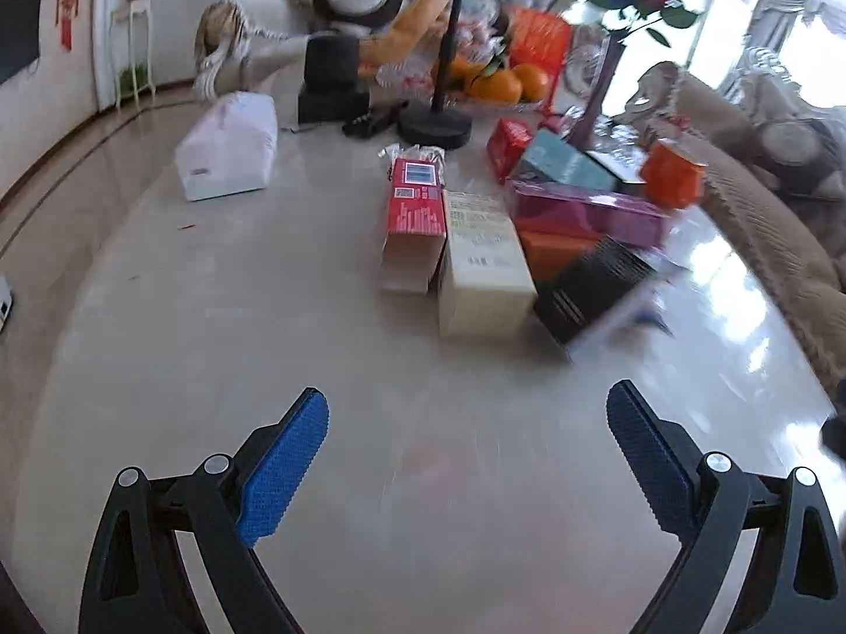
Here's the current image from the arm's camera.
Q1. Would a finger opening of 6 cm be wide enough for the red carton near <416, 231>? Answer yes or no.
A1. Yes.

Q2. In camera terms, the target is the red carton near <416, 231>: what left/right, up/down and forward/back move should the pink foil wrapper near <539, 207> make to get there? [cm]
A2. 8.0 cm to the left, 2.3 cm down, 2.9 cm back.

